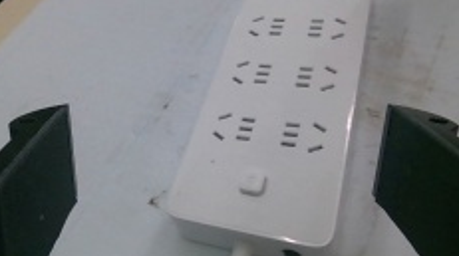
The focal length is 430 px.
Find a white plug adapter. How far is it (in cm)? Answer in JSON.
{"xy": [255, 193], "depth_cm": 21.8}
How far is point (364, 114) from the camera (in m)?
0.264
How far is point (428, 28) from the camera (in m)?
0.291
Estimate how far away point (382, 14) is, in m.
0.309
